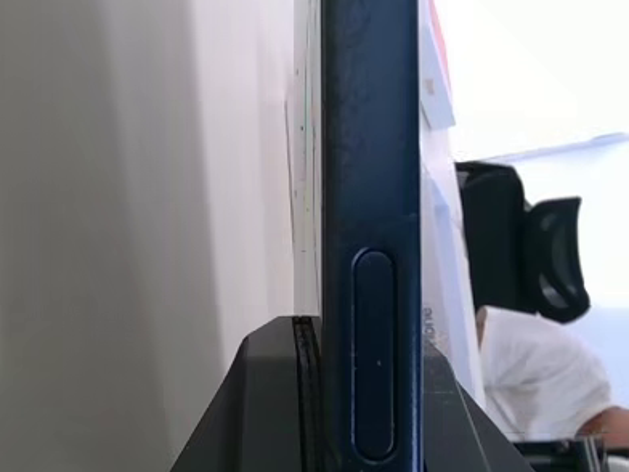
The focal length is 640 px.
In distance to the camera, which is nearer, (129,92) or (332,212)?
(332,212)

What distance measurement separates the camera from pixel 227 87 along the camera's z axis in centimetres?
18.5

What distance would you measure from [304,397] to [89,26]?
0.092 metres

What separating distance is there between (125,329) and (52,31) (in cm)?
5.7

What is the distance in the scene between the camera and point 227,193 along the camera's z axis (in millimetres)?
177

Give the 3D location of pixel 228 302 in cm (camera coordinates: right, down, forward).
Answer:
(-2.3, 1.8, 16.9)

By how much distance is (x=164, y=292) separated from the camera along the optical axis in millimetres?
139

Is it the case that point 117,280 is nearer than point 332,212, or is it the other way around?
point 332,212

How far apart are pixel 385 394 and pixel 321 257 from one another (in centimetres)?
1.4

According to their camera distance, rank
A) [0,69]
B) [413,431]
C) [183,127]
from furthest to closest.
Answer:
[183,127] → [0,69] → [413,431]

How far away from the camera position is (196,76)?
16.8 centimetres

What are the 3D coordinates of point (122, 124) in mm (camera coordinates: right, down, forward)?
(-40, -23, 133)

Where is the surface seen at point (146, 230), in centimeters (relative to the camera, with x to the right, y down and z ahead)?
(-3.6, -0.1, 13.6)

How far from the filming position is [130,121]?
0.136m

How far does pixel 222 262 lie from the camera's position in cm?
16.8

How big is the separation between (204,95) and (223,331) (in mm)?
63

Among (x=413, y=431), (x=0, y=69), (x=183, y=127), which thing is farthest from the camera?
(x=183, y=127)

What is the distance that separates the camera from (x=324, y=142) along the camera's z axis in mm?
61

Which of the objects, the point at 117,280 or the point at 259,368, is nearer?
the point at 259,368

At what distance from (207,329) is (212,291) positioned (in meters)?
0.011

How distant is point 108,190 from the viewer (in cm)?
12.5

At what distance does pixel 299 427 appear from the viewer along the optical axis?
6.8 cm
